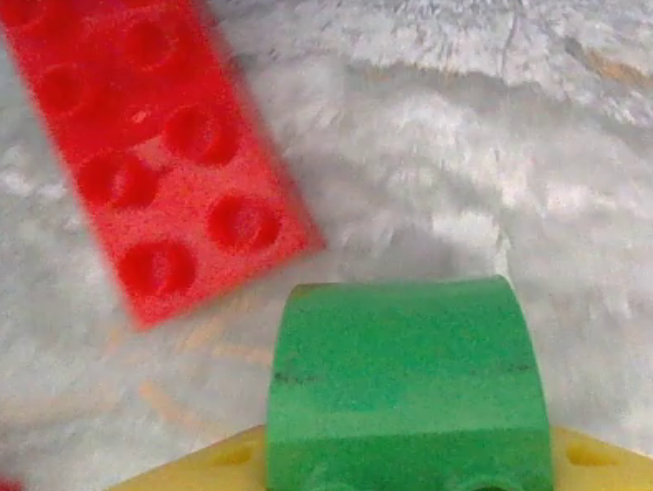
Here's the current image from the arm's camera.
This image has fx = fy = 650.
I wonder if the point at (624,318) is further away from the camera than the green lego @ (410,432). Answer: Yes.
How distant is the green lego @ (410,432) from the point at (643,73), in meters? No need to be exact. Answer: It comes to 0.08 m.
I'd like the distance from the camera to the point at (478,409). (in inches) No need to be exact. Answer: 3 in from the camera.
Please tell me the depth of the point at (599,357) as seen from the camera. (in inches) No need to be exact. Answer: The camera is 4 in from the point at (599,357).
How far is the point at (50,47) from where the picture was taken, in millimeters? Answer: Approximately 113 mm.
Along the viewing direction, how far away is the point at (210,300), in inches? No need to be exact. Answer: Somewhere near 5 in.
